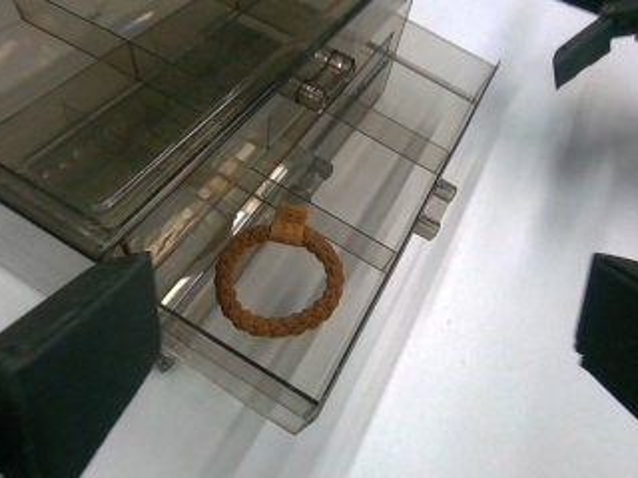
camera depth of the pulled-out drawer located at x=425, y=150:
29.1 centimetres
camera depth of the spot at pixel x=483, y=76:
25.0 centimetres
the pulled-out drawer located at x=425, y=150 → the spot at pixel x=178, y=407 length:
21.4 centimetres
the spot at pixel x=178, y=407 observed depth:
18.7 centimetres
